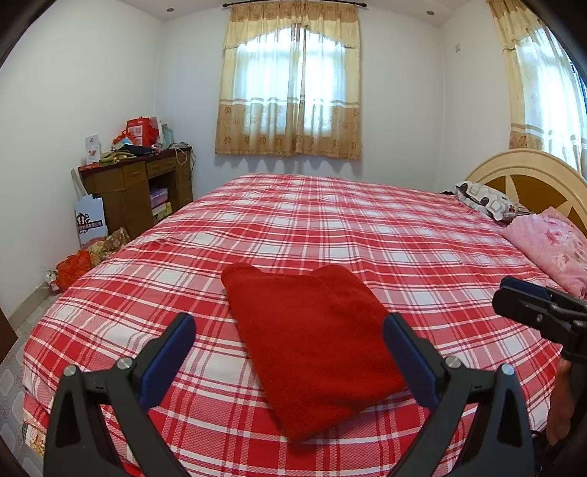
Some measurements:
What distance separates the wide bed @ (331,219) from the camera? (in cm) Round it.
71 centimetres.
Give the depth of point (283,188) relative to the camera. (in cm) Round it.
109 centimetres.
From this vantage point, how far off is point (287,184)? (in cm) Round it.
117 centimetres.
